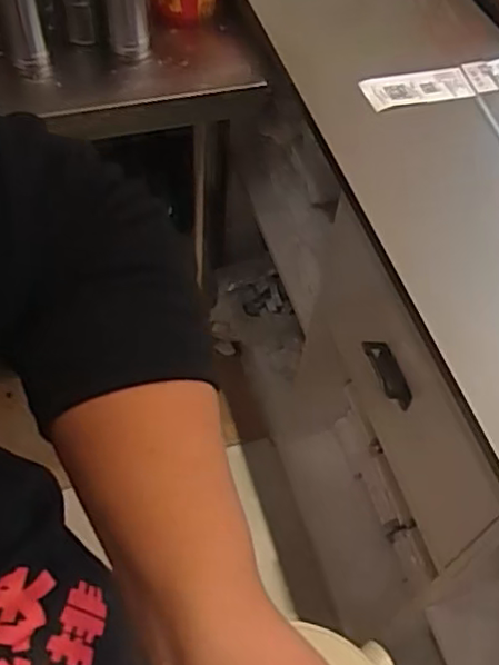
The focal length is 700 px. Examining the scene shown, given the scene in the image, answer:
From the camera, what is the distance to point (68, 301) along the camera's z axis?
0.294m

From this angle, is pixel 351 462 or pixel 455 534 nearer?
pixel 455 534

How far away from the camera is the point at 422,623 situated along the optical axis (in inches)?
34.49

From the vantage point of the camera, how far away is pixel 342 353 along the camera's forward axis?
1041 millimetres

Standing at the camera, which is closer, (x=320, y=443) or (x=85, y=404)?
(x=85, y=404)

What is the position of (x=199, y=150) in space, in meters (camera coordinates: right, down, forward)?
(-0.072, -0.262, 1.000)

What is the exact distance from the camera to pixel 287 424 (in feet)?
4.641

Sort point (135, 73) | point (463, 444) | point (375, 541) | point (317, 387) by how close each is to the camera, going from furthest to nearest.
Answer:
point (317, 387), point (375, 541), point (135, 73), point (463, 444)

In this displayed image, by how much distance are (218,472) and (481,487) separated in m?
0.564

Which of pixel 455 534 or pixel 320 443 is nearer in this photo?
pixel 455 534

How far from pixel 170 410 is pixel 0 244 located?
9.5cm

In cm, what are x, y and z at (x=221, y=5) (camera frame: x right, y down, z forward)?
(-4.0, -47.1, 98.7)

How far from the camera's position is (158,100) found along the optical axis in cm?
93.0

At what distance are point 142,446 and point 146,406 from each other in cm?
1.6

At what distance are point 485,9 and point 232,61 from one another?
0.358 meters

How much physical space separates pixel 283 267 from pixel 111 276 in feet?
2.996

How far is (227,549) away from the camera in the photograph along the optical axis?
0.252 meters

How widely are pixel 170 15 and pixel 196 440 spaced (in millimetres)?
881

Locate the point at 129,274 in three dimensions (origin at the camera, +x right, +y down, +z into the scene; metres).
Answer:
(-0.052, -0.025, 0.301)

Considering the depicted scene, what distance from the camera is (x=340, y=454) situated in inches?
52.53

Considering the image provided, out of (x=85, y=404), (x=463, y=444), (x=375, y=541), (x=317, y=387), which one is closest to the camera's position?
(x=85, y=404)

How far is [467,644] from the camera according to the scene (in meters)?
0.862

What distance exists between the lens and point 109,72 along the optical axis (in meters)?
0.944
